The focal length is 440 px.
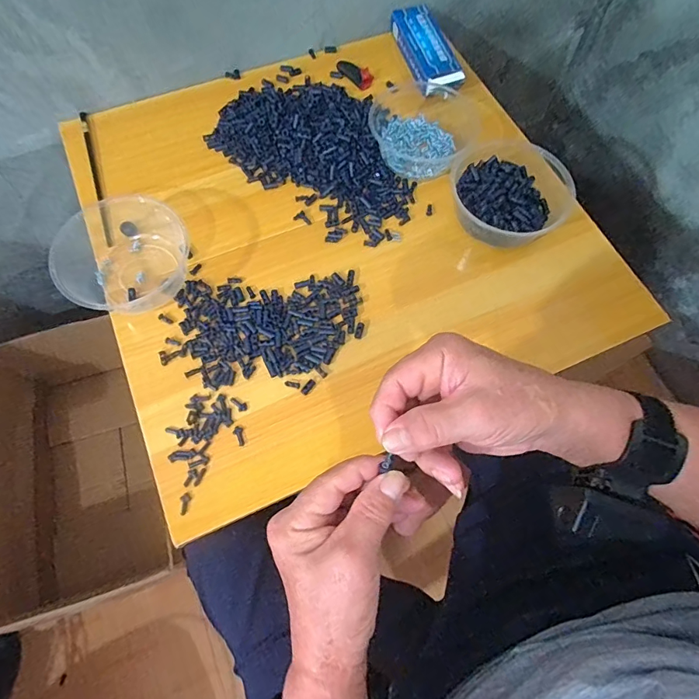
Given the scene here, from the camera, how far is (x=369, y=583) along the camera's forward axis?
0.819ft

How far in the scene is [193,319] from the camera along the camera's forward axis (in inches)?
19.88

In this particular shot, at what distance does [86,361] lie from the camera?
97.3 centimetres

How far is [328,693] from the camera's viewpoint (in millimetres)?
243

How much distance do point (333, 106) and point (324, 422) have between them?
1.405 feet

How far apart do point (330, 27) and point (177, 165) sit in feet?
1.023

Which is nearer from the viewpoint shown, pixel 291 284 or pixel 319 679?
pixel 319 679

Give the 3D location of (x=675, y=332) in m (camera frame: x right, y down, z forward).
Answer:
(0.692, -0.035, 0.940)

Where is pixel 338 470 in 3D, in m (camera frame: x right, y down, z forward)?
(-0.007, 0.076, 0.278)

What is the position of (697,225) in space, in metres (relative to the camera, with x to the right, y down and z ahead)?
(0.622, -0.221, 0.790)

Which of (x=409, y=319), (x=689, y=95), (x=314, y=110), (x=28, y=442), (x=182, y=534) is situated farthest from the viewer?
(x=28, y=442)

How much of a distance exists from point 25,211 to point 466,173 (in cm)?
68.6

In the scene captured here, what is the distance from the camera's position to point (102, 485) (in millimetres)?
956

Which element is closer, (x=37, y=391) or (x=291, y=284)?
(x=291, y=284)

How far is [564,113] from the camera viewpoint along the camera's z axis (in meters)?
0.920

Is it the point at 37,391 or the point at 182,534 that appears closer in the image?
the point at 182,534

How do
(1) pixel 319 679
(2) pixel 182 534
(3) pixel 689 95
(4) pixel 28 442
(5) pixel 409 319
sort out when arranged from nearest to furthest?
(1) pixel 319 679 < (2) pixel 182 534 < (5) pixel 409 319 < (3) pixel 689 95 < (4) pixel 28 442

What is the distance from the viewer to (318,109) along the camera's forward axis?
1.950 ft

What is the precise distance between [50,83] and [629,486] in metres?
0.764

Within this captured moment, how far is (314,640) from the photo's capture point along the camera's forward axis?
0.813 feet

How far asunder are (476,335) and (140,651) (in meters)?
0.871

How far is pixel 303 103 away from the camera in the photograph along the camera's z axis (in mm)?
600

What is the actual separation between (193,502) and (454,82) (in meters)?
0.626
